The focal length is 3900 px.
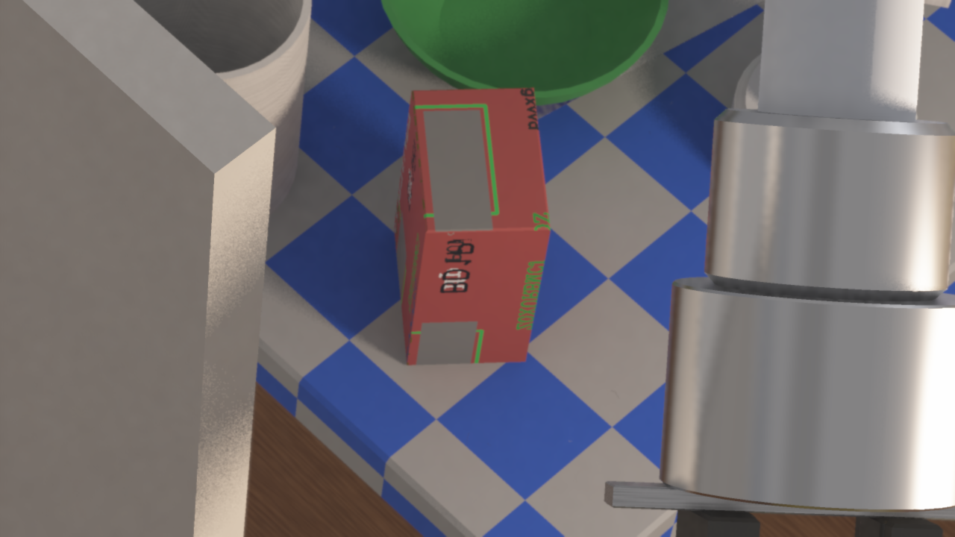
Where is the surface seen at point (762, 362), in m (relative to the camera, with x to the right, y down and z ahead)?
(0.073, 0.024, 1.004)

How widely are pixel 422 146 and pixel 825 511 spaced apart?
41.4cm

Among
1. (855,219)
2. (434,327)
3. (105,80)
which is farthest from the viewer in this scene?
(434,327)

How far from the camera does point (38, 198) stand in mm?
1009

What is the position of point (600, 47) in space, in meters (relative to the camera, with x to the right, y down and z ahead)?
(0.049, -0.088, 1.559)

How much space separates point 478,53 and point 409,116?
11.7 cm

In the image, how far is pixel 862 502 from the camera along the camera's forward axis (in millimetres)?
1003

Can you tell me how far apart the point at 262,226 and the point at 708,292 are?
0.126 metres

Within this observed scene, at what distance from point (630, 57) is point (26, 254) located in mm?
522

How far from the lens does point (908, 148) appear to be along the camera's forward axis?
100.9cm

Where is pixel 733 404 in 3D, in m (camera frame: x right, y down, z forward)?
(0.066, 0.035, 1.008)

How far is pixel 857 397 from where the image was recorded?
1001mm

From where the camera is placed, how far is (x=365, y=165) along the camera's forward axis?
5.014ft

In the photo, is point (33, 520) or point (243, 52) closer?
point (33, 520)

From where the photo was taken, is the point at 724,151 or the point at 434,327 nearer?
the point at 724,151

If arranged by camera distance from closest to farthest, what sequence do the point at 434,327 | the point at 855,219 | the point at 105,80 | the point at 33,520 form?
the point at 105,80, the point at 855,219, the point at 33,520, the point at 434,327

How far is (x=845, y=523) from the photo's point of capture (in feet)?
7.532

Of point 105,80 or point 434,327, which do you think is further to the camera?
point 434,327

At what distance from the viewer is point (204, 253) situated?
0.952 metres

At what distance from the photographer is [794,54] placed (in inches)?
40.12

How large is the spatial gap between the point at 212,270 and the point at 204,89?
0.050m

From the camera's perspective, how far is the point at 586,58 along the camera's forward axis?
1559 mm

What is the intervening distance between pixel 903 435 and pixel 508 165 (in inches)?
17.09
